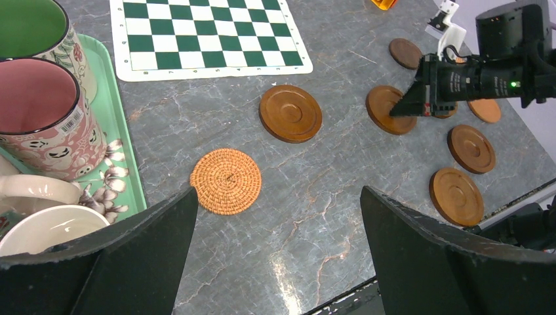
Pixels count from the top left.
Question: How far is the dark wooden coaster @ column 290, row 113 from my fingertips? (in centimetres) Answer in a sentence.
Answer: I'd put it at 34.5 centimeters.

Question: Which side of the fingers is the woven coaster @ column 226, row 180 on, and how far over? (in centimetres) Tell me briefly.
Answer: Close to 7.6 centimeters to the left.

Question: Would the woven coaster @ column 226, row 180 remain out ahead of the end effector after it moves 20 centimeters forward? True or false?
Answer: false

